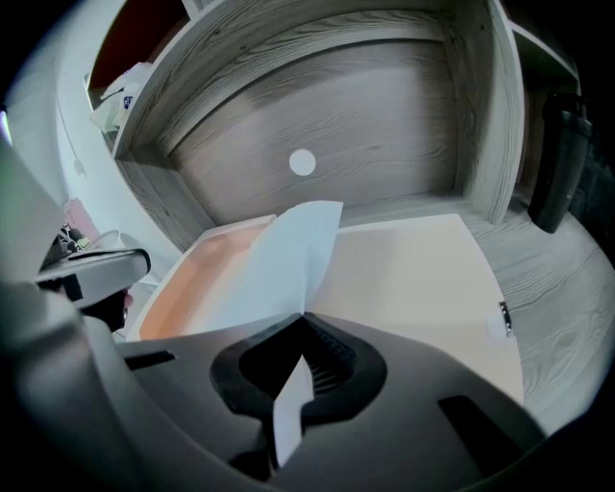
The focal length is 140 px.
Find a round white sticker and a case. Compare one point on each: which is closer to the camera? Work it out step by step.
Round white sticker: pixel (302, 162), depth ≈ 24.9 cm
Case: pixel (412, 280), depth ≈ 14.0 cm
Depths: 14.0 < 24.9
Answer: case
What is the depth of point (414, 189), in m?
0.24
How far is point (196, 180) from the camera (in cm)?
29.5
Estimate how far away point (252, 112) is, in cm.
19.2
